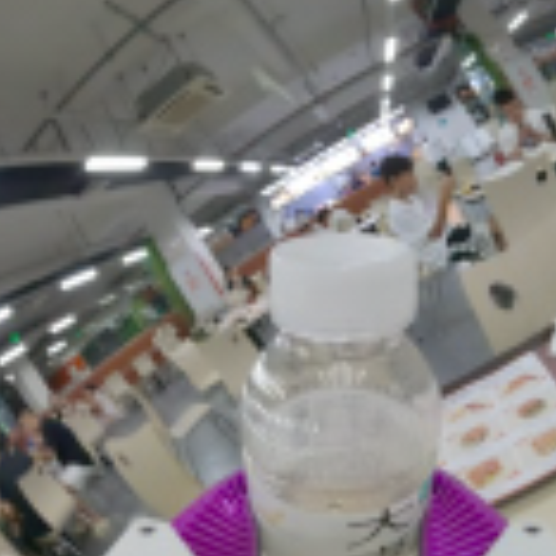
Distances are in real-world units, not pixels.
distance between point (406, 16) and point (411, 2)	0.46 m.
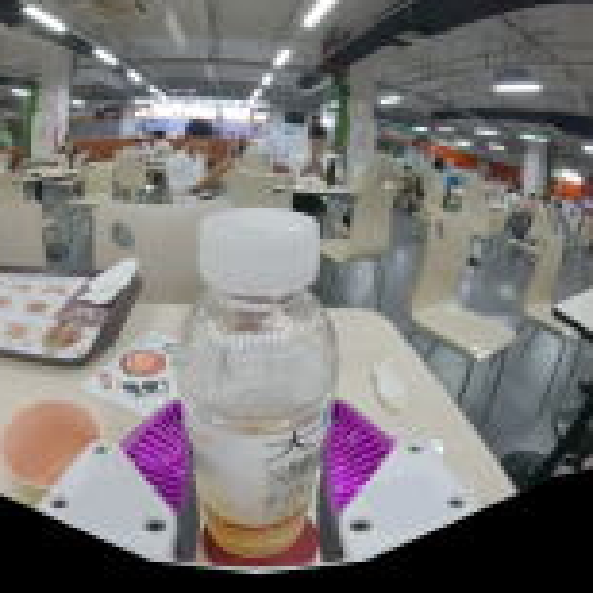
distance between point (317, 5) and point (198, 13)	2.86 m.
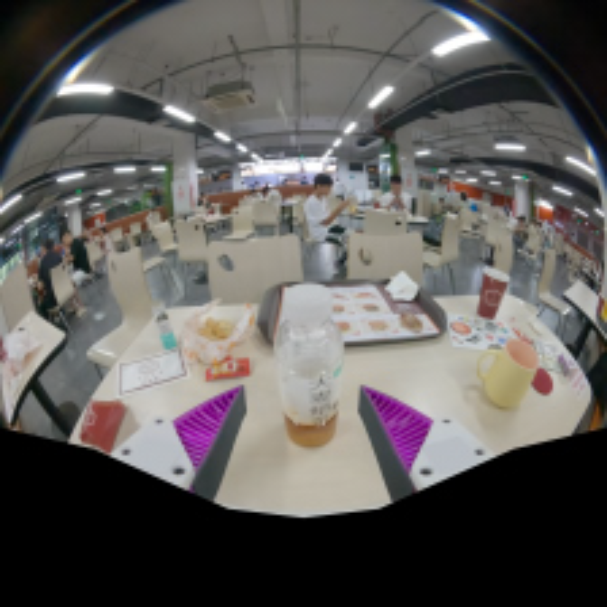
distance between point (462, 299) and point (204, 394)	0.71 m.
